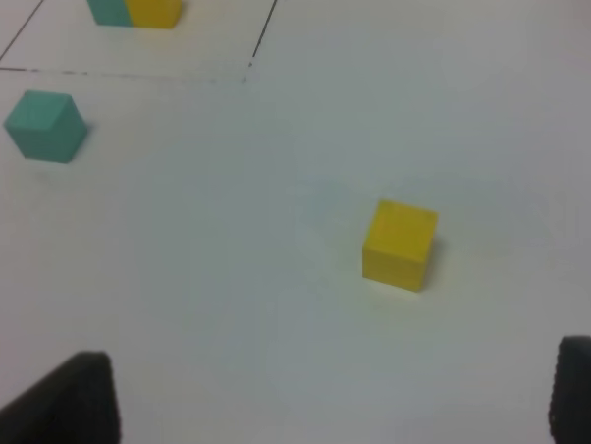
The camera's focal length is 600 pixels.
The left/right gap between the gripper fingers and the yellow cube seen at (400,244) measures 6 centimeters to the right.
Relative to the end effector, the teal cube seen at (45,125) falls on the left.
